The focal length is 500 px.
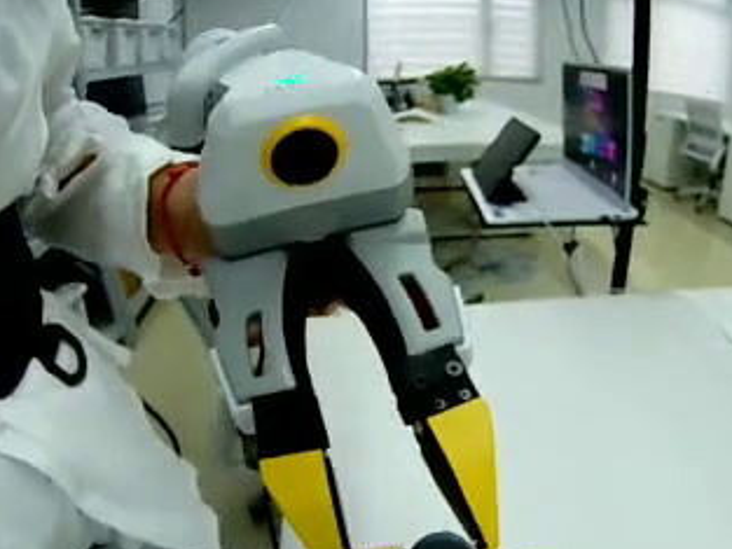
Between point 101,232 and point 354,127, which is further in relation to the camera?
point 101,232

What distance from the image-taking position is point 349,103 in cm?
14.6

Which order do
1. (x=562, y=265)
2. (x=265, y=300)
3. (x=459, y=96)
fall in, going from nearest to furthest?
(x=265, y=300) < (x=562, y=265) < (x=459, y=96)

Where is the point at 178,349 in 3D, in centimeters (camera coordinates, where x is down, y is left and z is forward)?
(30.8, 81.4, 202.4)

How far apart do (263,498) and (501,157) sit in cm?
105.1

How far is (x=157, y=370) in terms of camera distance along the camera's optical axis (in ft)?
6.147

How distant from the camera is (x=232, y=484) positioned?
1.307 metres

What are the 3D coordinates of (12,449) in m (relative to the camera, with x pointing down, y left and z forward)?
(0.069, 0.153, 0.162)

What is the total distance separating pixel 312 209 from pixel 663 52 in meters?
5.037

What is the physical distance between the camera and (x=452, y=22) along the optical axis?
4017mm

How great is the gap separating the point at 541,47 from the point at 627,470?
14.806 ft

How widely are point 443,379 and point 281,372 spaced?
54 millimetres

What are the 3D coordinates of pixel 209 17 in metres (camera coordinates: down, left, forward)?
(-2.311, 1.460, 3.889)

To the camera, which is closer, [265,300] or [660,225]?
[265,300]

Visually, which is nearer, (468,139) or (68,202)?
(68,202)

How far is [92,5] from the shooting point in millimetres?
2318

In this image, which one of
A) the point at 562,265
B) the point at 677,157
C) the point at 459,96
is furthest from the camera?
the point at 677,157

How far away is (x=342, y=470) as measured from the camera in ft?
1.448

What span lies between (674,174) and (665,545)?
4.308 meters

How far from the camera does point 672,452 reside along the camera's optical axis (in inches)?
16.08

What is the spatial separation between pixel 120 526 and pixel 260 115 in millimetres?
197

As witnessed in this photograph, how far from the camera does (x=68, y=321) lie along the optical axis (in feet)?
0.884

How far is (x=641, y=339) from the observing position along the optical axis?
59.4 centimetres
